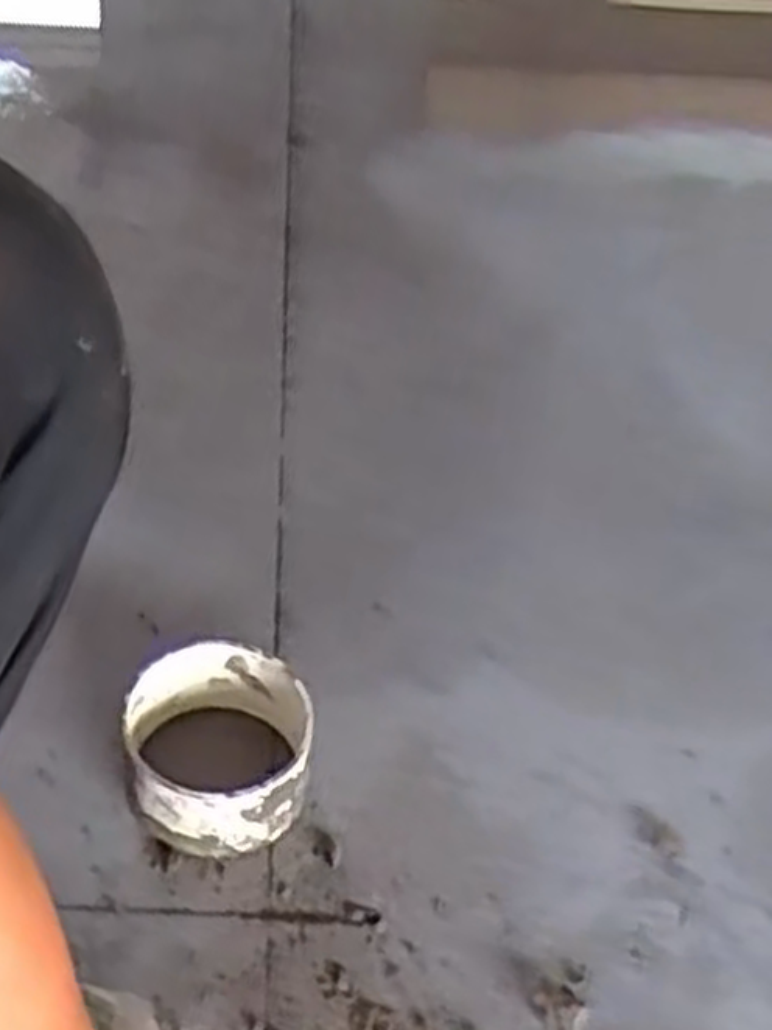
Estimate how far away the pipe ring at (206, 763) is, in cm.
72.6
